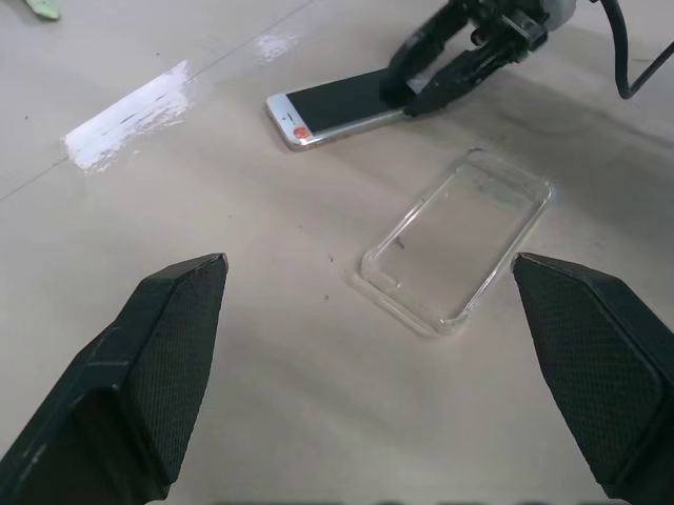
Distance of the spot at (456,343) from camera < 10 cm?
nope
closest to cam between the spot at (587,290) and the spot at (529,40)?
the spot at (587,290)
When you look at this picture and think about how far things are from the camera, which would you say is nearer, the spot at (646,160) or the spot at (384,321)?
the spot at (384,321)
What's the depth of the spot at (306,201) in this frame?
22.9 cm
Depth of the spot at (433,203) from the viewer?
23.1 cm
